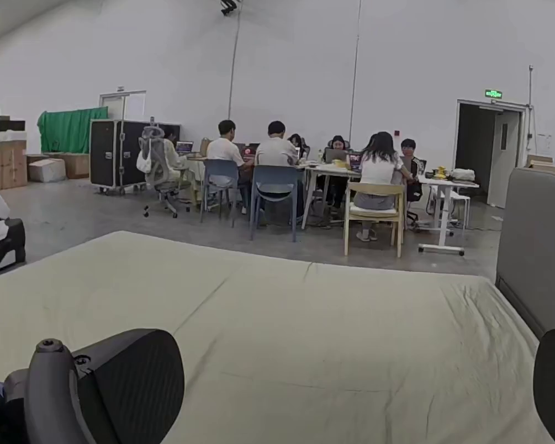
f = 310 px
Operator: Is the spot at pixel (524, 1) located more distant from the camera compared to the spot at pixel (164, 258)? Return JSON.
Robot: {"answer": true}
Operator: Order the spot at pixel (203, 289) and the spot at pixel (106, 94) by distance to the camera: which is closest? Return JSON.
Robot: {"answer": "spot at pixel (203, 289)"}
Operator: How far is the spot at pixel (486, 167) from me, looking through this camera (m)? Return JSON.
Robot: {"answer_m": 6.01}
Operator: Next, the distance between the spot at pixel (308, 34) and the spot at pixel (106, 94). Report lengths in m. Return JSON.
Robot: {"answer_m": 5.60}
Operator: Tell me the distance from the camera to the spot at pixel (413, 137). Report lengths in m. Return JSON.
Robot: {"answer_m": 5.49}
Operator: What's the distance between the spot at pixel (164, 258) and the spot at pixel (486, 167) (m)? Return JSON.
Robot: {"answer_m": 7.12}
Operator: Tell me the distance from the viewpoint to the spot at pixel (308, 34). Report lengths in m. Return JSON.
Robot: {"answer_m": 5.61}
